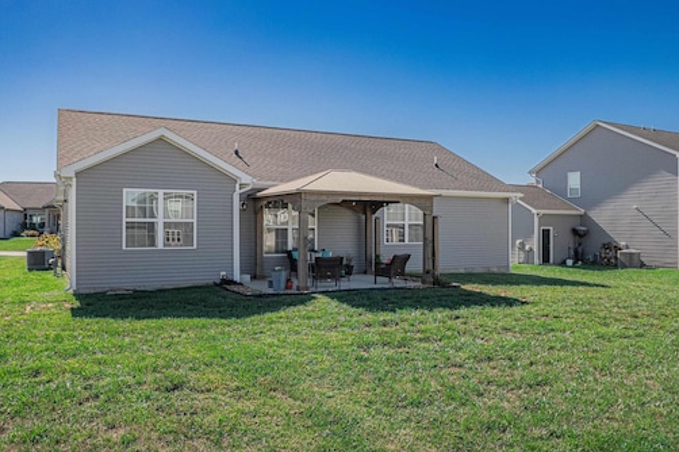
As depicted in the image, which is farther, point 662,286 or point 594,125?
point 594,125

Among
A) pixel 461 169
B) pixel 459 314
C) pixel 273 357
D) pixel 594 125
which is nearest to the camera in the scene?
pixel 273 357

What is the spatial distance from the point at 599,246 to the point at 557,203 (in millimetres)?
2744

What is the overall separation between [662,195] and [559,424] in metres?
21.4

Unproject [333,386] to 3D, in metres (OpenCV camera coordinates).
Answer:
(-0.06, 1.70, 5.65)

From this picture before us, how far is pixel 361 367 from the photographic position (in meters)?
6.27

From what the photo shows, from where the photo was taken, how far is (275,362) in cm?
641

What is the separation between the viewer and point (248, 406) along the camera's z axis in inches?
200

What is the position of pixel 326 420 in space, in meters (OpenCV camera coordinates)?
(-0.12, 1.75, 4.80)

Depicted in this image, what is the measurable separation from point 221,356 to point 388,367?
6.81ft

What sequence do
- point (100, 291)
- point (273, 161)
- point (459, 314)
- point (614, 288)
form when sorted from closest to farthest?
point (459, 314) → point (100, 291) → point (614, 288) → point (273, 161)

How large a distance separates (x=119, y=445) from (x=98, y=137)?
42.6 ft

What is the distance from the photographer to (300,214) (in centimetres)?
1206

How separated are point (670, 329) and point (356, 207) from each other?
30.6 feet

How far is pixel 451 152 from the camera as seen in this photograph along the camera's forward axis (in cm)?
2216

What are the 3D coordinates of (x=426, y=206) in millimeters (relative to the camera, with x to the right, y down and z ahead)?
(2212, -498, 13403)

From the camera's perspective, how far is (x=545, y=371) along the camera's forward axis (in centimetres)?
628

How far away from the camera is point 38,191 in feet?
171

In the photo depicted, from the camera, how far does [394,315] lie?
30.3ft

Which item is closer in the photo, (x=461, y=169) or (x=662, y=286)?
(x=662, y=286)

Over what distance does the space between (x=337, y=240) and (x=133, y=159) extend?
640 centimetres

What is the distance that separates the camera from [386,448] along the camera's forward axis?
4312 millimetres

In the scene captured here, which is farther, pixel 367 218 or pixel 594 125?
pixel 594 125
